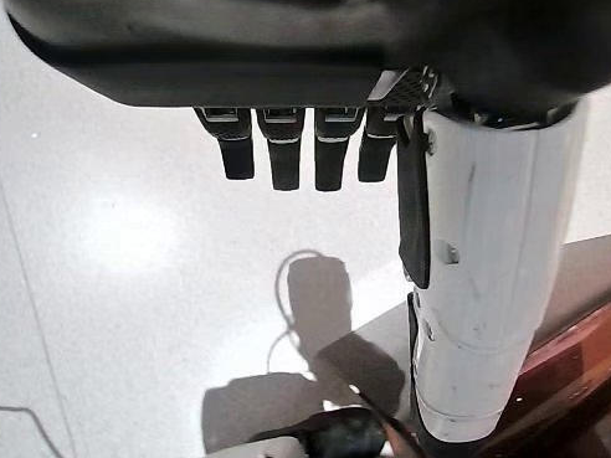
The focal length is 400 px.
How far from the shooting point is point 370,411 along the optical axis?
46.7cm

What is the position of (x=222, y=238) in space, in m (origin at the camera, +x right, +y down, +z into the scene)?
(-0.112, 0.013, 0.547)

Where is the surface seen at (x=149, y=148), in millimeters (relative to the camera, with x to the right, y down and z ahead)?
(-230, -119, 591)

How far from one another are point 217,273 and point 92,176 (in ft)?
0.78

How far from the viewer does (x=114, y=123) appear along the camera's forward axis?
604mm

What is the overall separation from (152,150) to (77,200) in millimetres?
122

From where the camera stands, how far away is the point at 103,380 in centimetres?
49.6

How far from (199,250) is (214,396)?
18.3 cm

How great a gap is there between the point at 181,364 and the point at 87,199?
26.8 cm

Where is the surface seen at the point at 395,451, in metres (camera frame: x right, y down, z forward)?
(0.101, 0.248, 0.458)

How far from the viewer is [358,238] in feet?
1.77

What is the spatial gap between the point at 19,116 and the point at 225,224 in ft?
1.20

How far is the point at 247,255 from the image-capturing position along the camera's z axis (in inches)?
21.25

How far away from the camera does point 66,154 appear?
1.930 feet

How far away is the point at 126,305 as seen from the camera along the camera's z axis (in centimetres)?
52.2

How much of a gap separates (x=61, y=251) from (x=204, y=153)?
0.759 ft

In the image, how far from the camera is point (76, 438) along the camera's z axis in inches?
18.79

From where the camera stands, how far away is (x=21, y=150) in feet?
1.94
